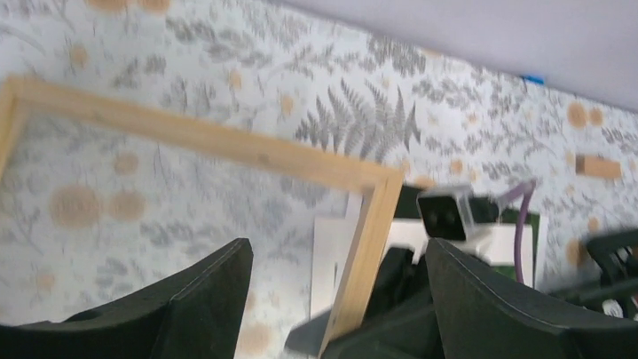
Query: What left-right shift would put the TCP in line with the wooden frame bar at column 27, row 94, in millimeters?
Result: 268 mm left
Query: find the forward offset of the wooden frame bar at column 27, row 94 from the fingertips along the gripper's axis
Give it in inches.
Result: Approx. 7 in
